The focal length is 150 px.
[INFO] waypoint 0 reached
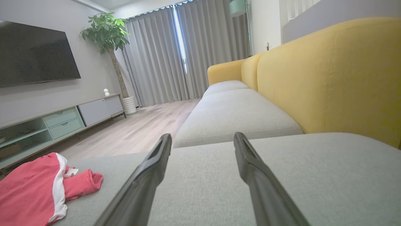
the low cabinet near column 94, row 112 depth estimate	2.29 m
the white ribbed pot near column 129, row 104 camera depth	3.21 m
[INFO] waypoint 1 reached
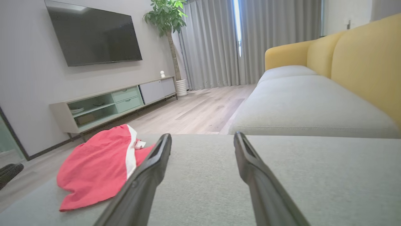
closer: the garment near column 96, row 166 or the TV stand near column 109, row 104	the garment
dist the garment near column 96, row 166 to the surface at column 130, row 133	0.12 m
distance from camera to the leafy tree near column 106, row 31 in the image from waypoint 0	2.67 m
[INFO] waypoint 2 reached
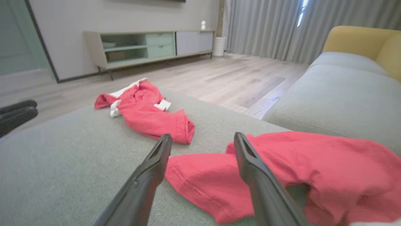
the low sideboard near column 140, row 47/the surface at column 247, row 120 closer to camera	the surface at column 247, row 120
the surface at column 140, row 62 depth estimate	1.89 m
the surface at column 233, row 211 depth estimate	0.17 m
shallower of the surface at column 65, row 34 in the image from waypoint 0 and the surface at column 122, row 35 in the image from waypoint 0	the surface at column 65, row 34 in the image from waypoint 0
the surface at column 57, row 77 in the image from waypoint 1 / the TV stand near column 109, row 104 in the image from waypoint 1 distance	0.63 m
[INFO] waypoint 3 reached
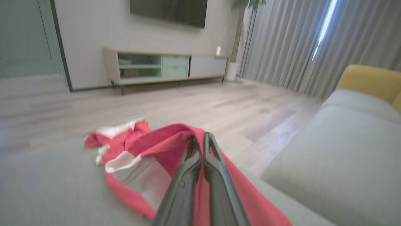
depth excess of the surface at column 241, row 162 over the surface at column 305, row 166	0.51 m
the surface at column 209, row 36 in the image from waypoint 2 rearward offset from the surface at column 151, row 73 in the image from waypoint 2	0.58 m
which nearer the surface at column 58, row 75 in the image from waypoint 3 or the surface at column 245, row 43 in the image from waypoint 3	the surface at column 58, row 75 in the image from waypoint 3
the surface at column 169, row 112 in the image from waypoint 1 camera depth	2.37 m
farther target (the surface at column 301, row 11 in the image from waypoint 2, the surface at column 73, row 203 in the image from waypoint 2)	the surface at column 301, row 11 in the image from waypoint 2
